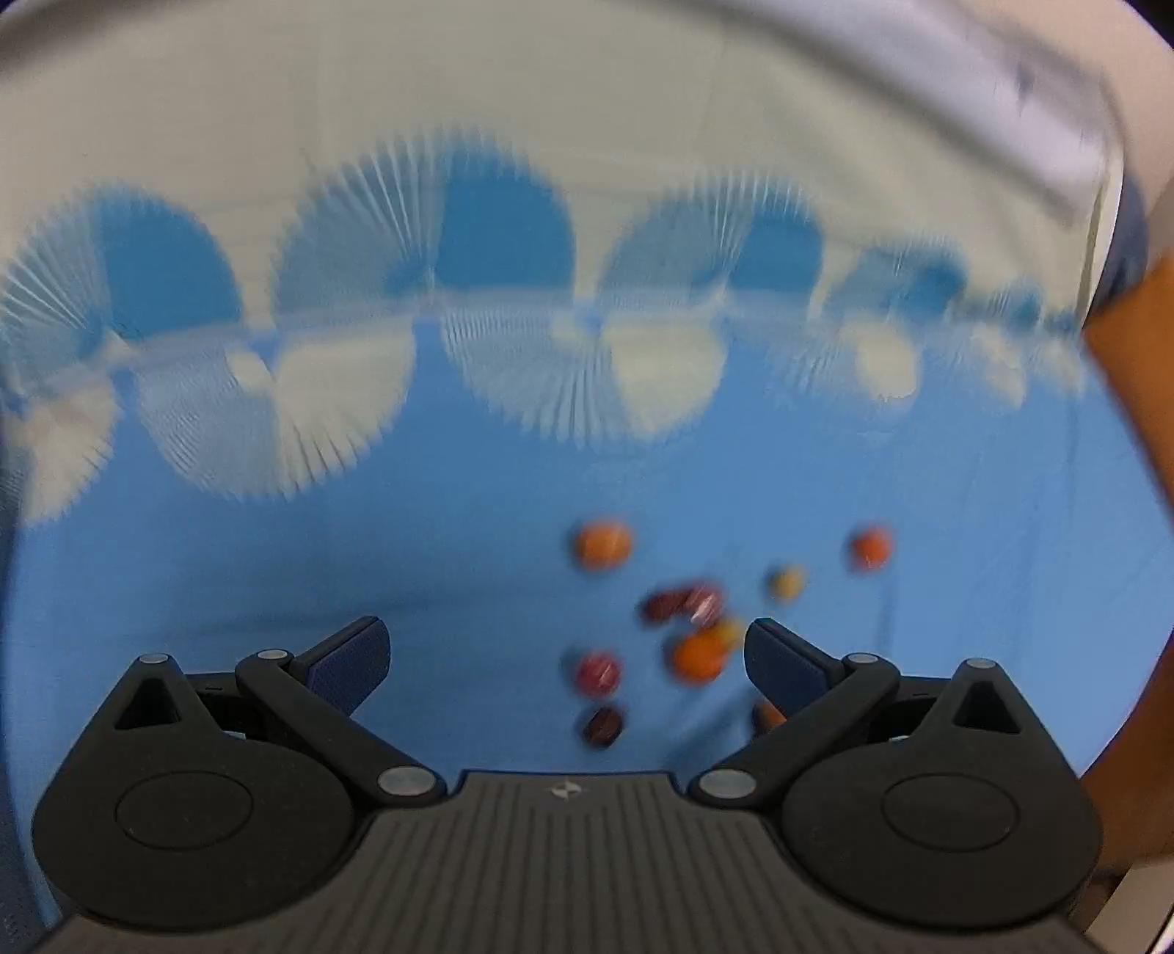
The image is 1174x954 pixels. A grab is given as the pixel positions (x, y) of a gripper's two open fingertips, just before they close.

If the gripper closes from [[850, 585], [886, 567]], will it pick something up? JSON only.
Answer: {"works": false, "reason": "slips"}

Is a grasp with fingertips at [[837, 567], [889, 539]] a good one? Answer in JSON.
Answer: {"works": true}

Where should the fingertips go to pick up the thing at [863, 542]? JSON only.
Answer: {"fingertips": [[861, 521], [869, 580]]}

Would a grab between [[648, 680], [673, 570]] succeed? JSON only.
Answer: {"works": false, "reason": "misses"}

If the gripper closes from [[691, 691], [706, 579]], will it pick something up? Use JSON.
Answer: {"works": true}

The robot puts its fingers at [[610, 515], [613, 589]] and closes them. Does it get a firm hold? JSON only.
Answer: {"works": true}

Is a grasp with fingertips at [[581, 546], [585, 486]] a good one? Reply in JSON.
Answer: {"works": false, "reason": "finger_hits_object"}

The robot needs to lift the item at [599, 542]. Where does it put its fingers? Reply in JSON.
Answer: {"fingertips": [[599, 520], [599, 583]]}

